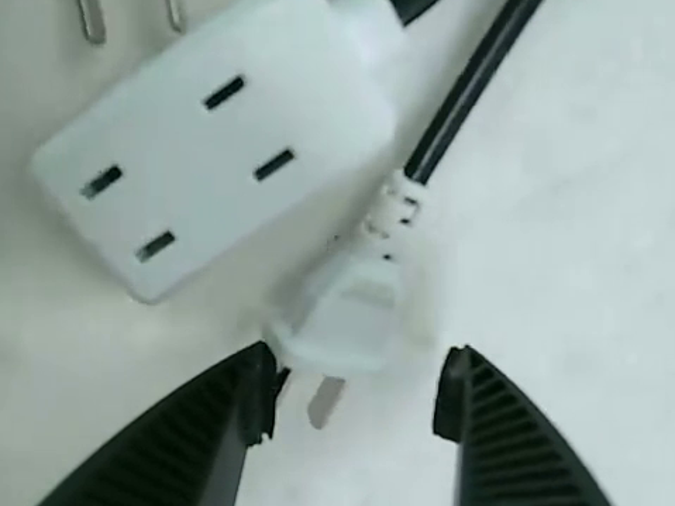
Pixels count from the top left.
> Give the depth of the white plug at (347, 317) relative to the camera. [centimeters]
Approximately 12 cm.
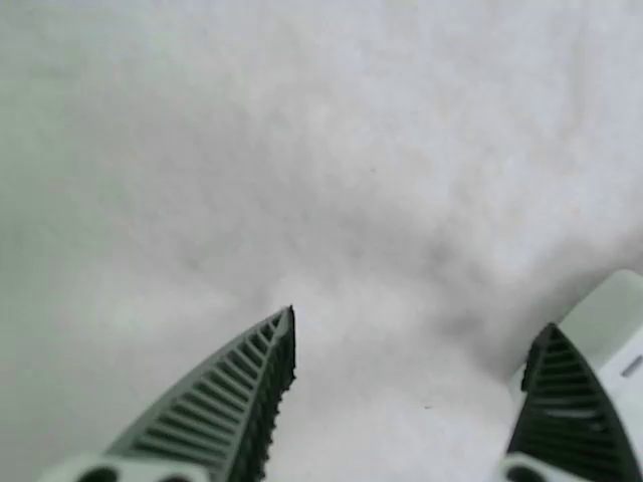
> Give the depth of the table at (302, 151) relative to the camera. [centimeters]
Approximately 12 cm.
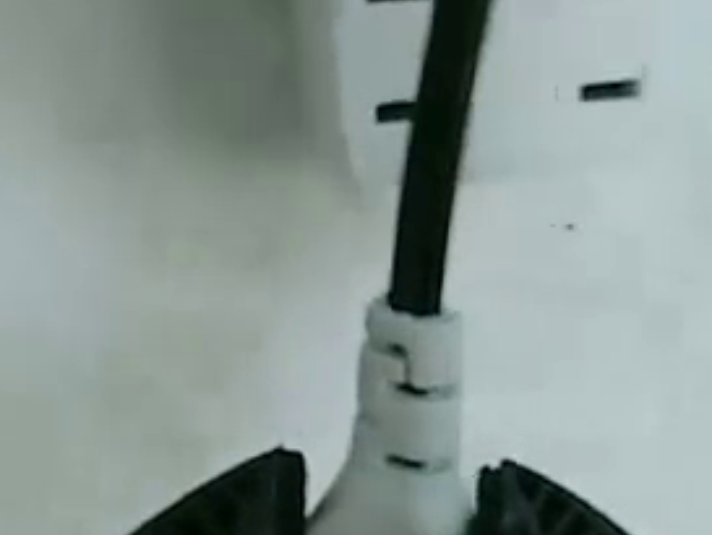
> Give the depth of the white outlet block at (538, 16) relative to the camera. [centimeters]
Approximately 13 cm.
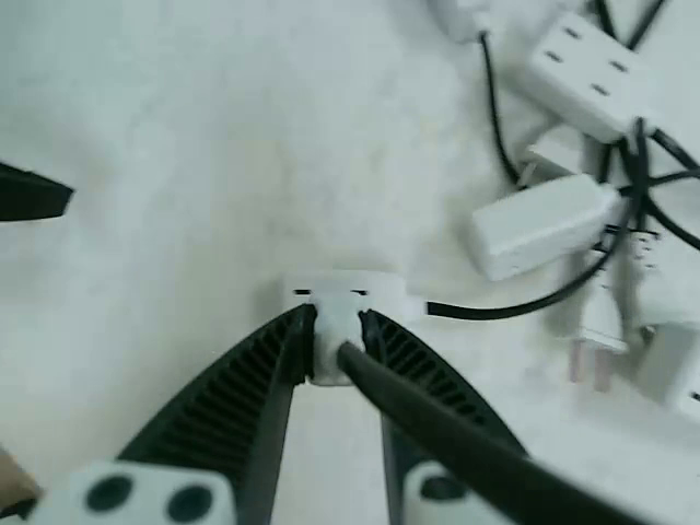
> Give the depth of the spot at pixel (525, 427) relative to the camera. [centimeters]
Approximately 19 cm.
